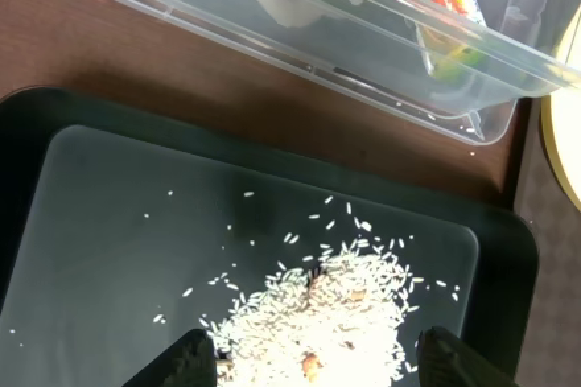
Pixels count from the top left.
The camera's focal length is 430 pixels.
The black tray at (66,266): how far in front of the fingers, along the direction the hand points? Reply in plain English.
The fingertips would draw level with the black tray after a forward move of 10.8 centimeters.
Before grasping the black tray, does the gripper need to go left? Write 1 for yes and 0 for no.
1
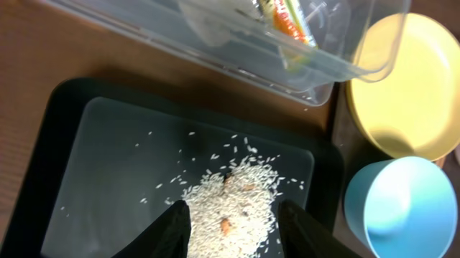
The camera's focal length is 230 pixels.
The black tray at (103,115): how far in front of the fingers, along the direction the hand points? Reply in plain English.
The fingertips would draw level with the black tray after a forward move of 13.4 centimeters.
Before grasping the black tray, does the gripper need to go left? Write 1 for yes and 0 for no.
1
